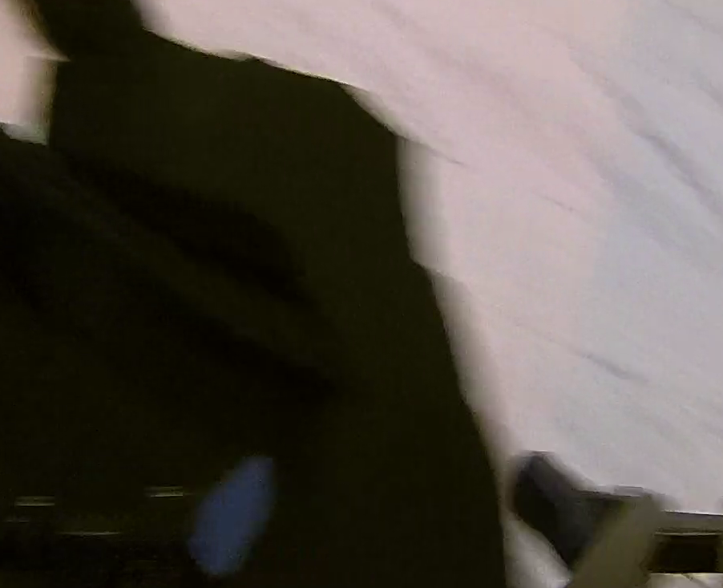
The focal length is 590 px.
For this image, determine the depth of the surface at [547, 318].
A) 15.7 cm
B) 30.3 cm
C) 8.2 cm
B) 30.3 cm
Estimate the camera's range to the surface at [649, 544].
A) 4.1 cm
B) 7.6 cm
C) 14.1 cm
B) 7.6 cm
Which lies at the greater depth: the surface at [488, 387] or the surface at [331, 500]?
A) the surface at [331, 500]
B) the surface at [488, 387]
B) the surface at [488, 387]
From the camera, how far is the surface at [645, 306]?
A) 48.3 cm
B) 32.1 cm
B) 32.1 cm
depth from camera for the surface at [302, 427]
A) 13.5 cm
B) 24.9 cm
B) 24.9 cm
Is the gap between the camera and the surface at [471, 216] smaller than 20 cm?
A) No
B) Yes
A) No
